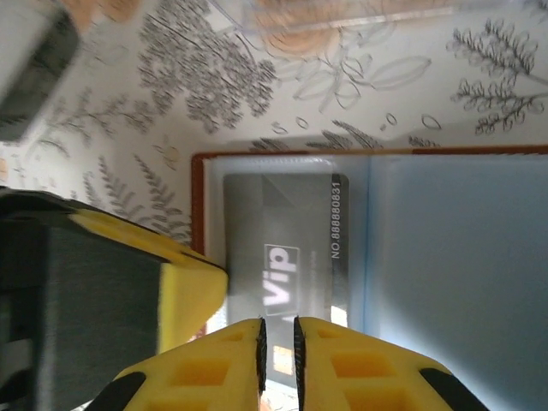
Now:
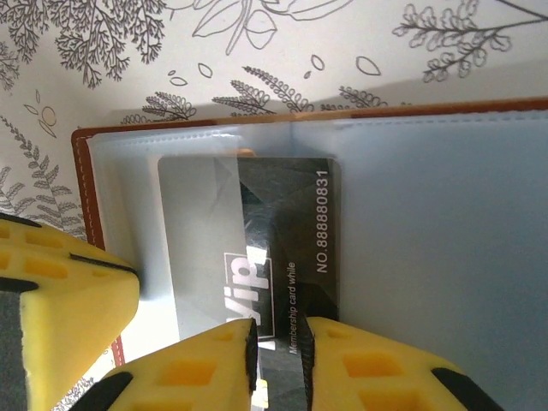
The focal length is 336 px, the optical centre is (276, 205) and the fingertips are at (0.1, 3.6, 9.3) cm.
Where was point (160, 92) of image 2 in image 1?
[265, 138]
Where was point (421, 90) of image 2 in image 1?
[473, 140]
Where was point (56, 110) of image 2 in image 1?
[179, 150]
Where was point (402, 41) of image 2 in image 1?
[457, 105]
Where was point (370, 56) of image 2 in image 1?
[432, 115]
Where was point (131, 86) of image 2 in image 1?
[241, 133]
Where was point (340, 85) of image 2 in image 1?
[409, 135]
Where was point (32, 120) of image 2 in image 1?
[158, 157]
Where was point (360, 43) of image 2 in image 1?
[424, 106]
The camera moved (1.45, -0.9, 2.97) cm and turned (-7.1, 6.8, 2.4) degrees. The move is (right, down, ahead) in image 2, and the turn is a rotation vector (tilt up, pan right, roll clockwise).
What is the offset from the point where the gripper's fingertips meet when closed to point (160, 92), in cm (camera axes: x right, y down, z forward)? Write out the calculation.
In image 1: (265, 138)
Lens distortion: small
With the camera's turn undone = (265, 138) rotated by (7.1, -6.8, -2.4) degrees = (220, 94)
Shift in x = 220 − 160 = 60 px
Pixels from centre = 220 − 276 = -56 px
Depth = (focal length × move right − pixels from centre × move ahead) ÷ shift = (336 × 1.45 − (-56) × 2.97) ÷ 60 = (487.2 − (-166.32)) ÷ 60 = 653.52 ÷ 60 = 10.9 cm
Right of the camera = (x − centre x) × depth ÷ focal length = (160 − 276) × 10.9 ÷ 336 = -3.8 cm
Down from the camera = (y − centre y) × depth ÷ focal length = (92 − 205) × 10.9 ÷ 336 = -3.7 cm
Offset = (right, down, depth) − fingertips = (-3.8, -3.7, 10.9) − (0.1, 3.6, 9.3) = (-3.9, -7.3, 1.6) cm
Would closing now pinch that exact spot? no
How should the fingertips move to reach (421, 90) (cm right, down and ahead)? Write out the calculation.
In image 1: (473, 140)
Lens distortion: small
With the camera's turn undone = (473, 140) rotated by (7.1, -6.8, -2.4) degrees = (424, 94)
Shift in y = 94 − 90 = 4 px, too small to triangulate
Depth ≈ 8.2 cm
Right of the camera = (x − centre x) × depth ÷ focal length = (421 − 276) × 8.2 ÷ 336 = 3.5 cm
Down from the camera = (y − centre y) × depth ÷ focal length = (90 − 205) × 8.2 ÷ 336 = -2.8 cm
Offset = (right, down, depth) − fingertips = (3.5, -2.8, 8.2) − (0.1, 3.6, 9.3) = (3.4, -6.4, -1.1) cm
Would closing now pinch that exact spot? no
